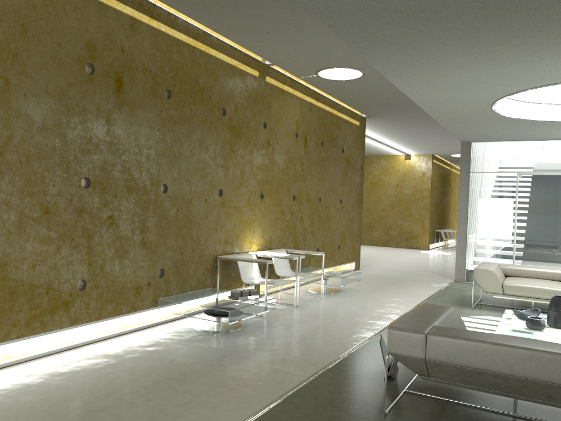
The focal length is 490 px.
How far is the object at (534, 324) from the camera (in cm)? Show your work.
Edge pixels: (525, 323), (546, 323)
Actual size ≈ 20.5 cm
Size in the image = 546 - 525 = 21 px
Distance = focal length * actual size / size in the image = 490 * 20.5 / 21 = 478.3 cm
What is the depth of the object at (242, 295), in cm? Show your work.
Edge pixels: (229, 296), (257, 293)
Actual size ≈ 30.6 cm
Size in the image = sqrt((257 - 229)^2 + (296 - 293)^2) = 28 px
Distance = focal length * actual size / size in the image = 490 * 30.6 / 28 = 535.5 cm
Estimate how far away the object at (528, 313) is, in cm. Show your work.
Edge pixels: (513, 313), (541, 311)
Actual size ≈ 29.0 cm
Size in the image = sqrt((541 - 513)^2 + (313 - 311)^2) = 28 px
Distance = focal length * actual size / size in the image = 490 * 29.0 / 28 = 507.5 cm
